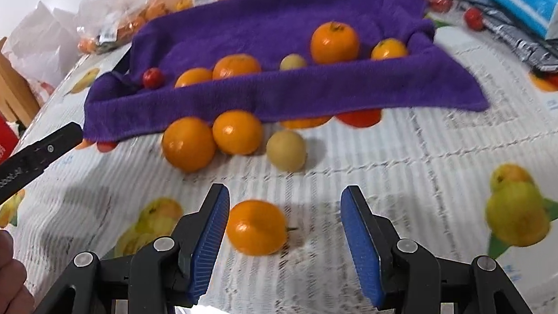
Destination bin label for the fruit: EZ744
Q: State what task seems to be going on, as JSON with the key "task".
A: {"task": "picking up a round orange fruit from the table with a gripper"}
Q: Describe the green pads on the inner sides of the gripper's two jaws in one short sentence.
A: The pads on the gripper's jaws are blue, not green.
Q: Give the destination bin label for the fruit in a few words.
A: Bin label EZ744
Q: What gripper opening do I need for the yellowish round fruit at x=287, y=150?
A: about 0.027 m
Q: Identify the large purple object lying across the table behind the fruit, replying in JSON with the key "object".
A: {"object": "purple cloth"}
